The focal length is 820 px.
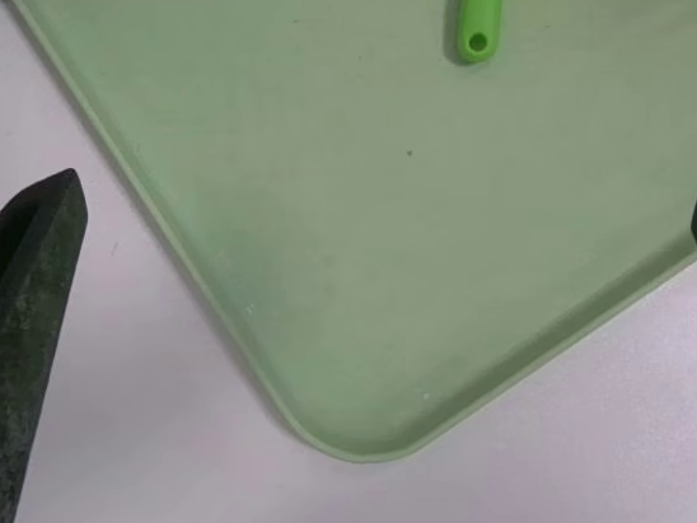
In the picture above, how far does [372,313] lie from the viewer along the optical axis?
29.7 cm

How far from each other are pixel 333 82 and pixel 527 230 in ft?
0.291

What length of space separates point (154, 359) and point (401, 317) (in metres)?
0.092

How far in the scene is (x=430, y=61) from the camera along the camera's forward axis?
0.299 metres

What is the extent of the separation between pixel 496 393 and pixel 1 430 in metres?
0.222

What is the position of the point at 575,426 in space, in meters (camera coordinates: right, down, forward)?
(0.080, 0.058, 0.293)

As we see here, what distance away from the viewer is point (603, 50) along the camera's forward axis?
0.297 metres

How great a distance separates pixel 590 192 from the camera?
0.968 feet

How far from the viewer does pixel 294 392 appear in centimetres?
29.7

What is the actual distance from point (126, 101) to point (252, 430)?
0.131 metres

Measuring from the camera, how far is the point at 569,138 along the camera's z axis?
0.296 meters

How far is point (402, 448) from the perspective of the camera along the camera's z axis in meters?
0.290

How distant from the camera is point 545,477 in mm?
293

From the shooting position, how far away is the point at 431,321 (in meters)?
0.296

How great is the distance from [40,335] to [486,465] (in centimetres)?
22.0

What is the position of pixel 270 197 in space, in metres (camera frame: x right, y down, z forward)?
(-0.029, -0.023, 0.300)

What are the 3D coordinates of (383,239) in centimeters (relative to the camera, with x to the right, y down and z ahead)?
(1.2, -0.8, 29.8)

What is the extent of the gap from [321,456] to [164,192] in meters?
0.112
